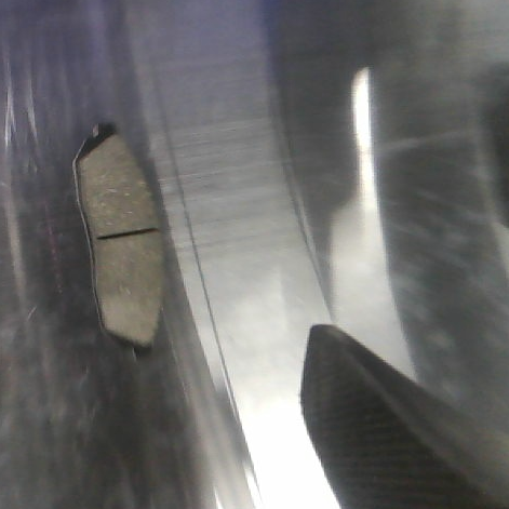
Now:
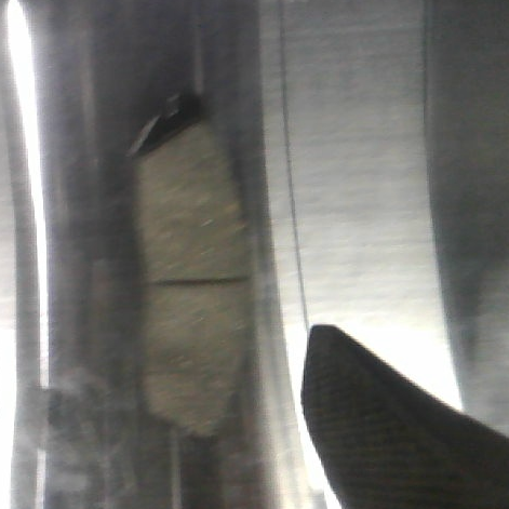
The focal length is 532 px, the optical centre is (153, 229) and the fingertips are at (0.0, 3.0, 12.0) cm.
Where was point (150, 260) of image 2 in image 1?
[95, 222]
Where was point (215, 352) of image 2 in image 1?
[144, 281]
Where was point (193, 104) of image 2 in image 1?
[108, 128]
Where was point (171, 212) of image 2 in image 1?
[103, 189]
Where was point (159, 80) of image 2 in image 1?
[85, 116]
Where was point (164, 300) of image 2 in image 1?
[106, 249]
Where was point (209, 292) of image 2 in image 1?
[134, 240]
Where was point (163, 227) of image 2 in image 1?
[100, 200]
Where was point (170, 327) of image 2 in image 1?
[112, 267]
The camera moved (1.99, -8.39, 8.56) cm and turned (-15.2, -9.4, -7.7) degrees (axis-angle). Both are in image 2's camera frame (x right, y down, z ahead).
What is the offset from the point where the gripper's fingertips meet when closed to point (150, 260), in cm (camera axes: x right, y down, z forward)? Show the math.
Same point in image 1: (95, 222)
Lens distortion: small
Corrected for the turn = (95, 222) rotated by (15.2, 9.4, 7.7) degrees = (194, 75)
Parallax in y = 75 - 260 = -185 px
Pixels from centre = 75 - 229 = -154 px
Depth = (focal length · move down - pixels from centre · move ahead) / parallax = (532 · (-8.39) - (-154) · 8.56) / (-185) = (-4463.48 - (-1318.24)) / (-185) = -3145.24 / (-185) = 17.0 cm
Right of the camera = (x - centre x) · depth / focal length = (150 - 153) · 17.0 / 532 = -0.1 cm
Down from the camera = (y - centre y) · depth / focal length = (260 - 229) · 17.0 / 532 = 1.0 cm
Offset = (right, down, depth) - fingertips = (-0.1, 1.0, 17.0) - (0.0, 3.0, 12.0) = (-0.1, -2.0, 5.0) cm
Between the fingers? no
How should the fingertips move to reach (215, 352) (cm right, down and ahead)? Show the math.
Same point in image 1: (144, 281)
Lens distortion: small
Corrected for the turn = (144, 281) rotated by (15.2, 9.4, 7.7) degrees = (235, 143)
Parallax in y = 143 - 352 = -209 px
Pixels from centre = 143 - 229 = -86 px
Depth = (focal length · move down - pixels from centre · move ahead) / parallax = (532 · (-8.39) - (-86) · 8.56) / (-209) = (-4463.48 - (-736.16)) / (-209) = -3727.32 / (-209) = 17.8 cm
Right of the camera = (x - centre x) · depth / focal length = (215 - 153) · 17.8 / 532 = 2.1 cm
Down from the camera = (y - centre y) · depth / focal length = (352 - 229) · 17.8 / 532 = 4.1 cm
Offset = (right, down, depth) - fingertips = (2.1, 4.1, 17.8) - (0.0, 3.0, 12.0) = (2.1, 1.1, 5.8) cm
Between the fingers? no
